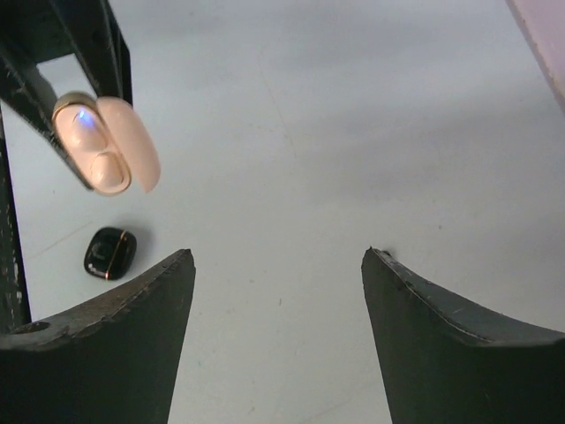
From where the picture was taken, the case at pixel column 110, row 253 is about 37.2 cm away.
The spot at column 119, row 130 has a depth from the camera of 17.5 cm.
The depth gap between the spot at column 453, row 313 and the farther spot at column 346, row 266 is 34.3 cm.
